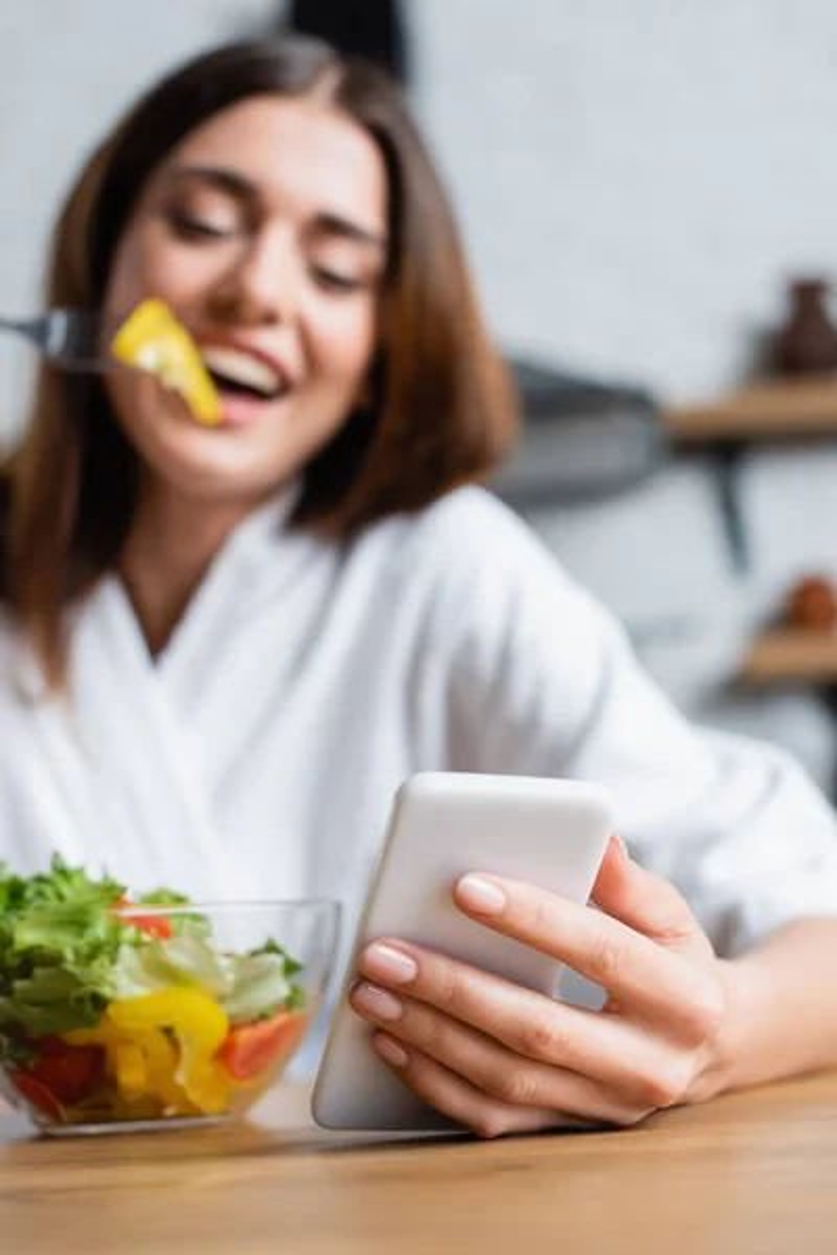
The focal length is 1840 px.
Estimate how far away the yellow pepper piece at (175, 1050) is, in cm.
77.7
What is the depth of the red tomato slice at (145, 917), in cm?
76.8
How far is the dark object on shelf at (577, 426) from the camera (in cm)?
296.5
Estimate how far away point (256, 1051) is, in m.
0.814
